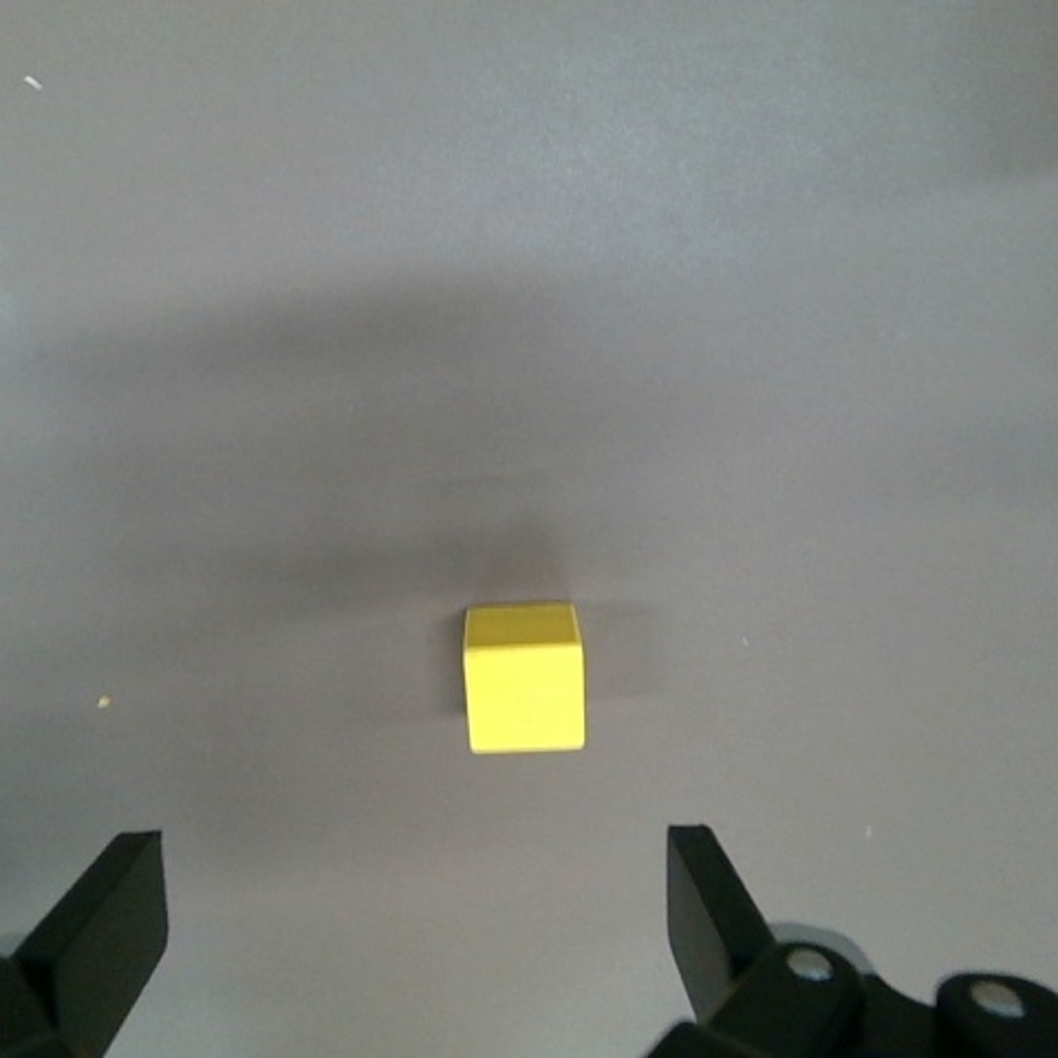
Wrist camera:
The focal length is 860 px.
Measured across, the small bright yellow cube @ (523,651) comes to 4.9 cm.
Relative to the camera, the small bright yellow cube @ (523,651) sits at a depth of 35.6 cm.
